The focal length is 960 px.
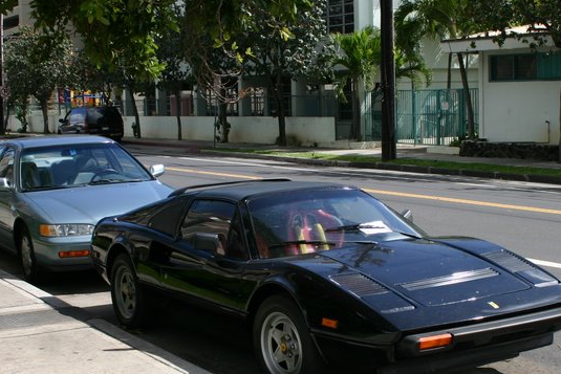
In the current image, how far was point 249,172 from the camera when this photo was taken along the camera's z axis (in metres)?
26.3

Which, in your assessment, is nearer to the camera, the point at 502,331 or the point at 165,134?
the point at 502,331

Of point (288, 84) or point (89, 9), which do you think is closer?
point (89, 9)

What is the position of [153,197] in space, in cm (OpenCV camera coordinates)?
(-148, 13, 1134)

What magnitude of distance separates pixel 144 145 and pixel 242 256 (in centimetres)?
3730

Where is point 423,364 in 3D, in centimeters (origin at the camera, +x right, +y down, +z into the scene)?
(87, 108, 577)

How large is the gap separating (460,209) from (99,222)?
804 cm

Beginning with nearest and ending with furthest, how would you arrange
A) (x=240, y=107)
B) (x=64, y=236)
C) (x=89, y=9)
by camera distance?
(x=89, y=9), (x=64, y=236), (x=240, y=107)

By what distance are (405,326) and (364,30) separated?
29.3 meters

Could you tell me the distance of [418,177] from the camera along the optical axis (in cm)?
2380

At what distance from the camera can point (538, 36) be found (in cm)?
2471

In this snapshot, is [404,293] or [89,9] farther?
[89,9]

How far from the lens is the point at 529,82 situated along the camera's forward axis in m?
27.2

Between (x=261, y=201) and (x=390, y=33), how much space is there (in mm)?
19776

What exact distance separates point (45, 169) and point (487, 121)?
62.0 feet

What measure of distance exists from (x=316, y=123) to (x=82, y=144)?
24.8 metres

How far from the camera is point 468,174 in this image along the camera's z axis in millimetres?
24385

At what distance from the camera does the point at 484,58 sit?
28.5 metres

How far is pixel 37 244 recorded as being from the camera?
1076cm

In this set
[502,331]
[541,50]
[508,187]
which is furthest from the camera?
[541,50]

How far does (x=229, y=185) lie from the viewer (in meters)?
8.17

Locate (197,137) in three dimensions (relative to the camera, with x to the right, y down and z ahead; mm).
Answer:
(-3908, -2325, 45855)

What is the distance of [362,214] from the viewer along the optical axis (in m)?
7.54
